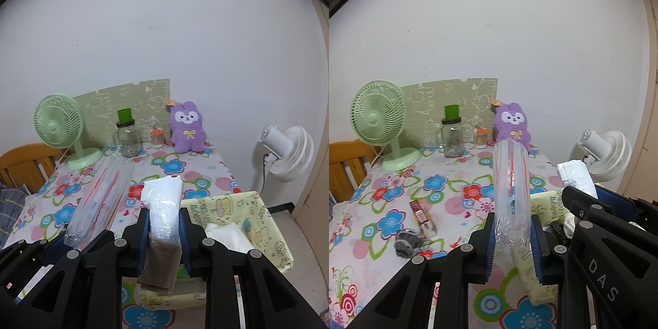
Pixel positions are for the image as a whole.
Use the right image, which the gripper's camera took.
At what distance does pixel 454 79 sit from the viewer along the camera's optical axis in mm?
573

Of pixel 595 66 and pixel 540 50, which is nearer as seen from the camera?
pixel 540 50

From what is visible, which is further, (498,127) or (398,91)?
(498,127)

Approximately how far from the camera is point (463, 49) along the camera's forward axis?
0.514 metres

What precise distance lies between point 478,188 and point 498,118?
1.029 feet

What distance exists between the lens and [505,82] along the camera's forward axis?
61.1 cm

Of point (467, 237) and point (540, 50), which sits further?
point (540, 50)

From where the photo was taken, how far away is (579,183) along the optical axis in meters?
0.121

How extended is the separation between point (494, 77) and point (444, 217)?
0.550 m

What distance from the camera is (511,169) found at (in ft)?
0.406

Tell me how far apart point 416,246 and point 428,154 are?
431 mm

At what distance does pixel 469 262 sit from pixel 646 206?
0.429ft

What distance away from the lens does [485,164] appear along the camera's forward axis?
0.534 meters

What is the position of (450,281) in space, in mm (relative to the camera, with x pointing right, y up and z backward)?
(-19, -47, -52)

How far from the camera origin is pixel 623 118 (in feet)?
2.525

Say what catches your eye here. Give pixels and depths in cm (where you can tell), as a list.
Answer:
- beige patterned board (447,103)
- pale green plastic desk fan (379,118): 37.5 cm
- grey sock (407,242): 23.0 cm
- white plastic floor fan (607,155): 63.1 cm
- flower-printed tablecloth (447,176): 47.2 cm
- orange wooden headboard (329,165)

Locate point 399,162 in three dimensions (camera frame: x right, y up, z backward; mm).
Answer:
(-346, 14, -520)

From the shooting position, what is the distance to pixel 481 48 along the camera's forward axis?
0.522 metres
